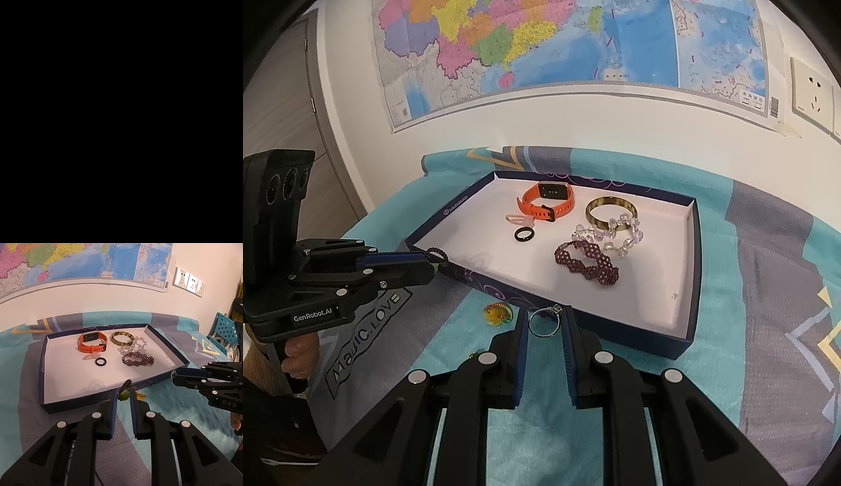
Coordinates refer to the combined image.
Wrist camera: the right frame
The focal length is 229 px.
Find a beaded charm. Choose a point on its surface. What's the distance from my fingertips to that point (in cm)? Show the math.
Where the fingertips would meet: pixel (545, 321), depth: about 12.9 cm
Beaded charm: pixel (498, 313), depth: about 18.0 cm
Forward = object depth - fingertip depth = 18.0 - 12.9 = 5.1 cm
Right of the fingertips: about -3.8 cm
Down from the fingertips: about 0.8 cm
Distance = sqrt(forward^2 + right^2 + down^2) = sqrt(5.1^2 + (-3.8)^2 + 0.8^2) = 6.4 cm
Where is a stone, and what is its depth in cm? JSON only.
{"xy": [543, 325], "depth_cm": 17.6}
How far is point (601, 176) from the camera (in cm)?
32.6
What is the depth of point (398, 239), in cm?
30.5
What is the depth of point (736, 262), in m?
0.18
